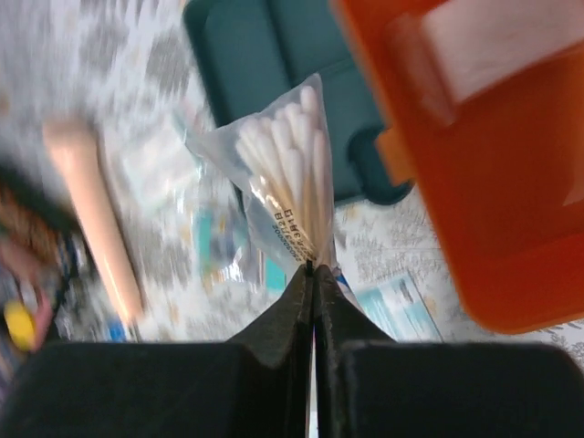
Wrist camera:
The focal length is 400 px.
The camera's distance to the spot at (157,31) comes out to 15.9 inches.
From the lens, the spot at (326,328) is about 3.4 inches away.
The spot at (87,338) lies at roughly 20.2 inches from the camera.
